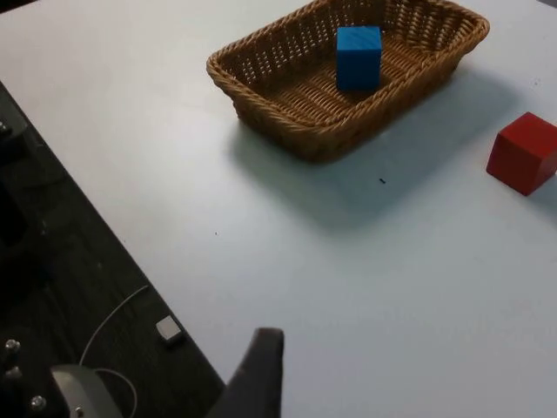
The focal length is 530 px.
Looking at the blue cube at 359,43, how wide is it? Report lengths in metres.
0.049 metres
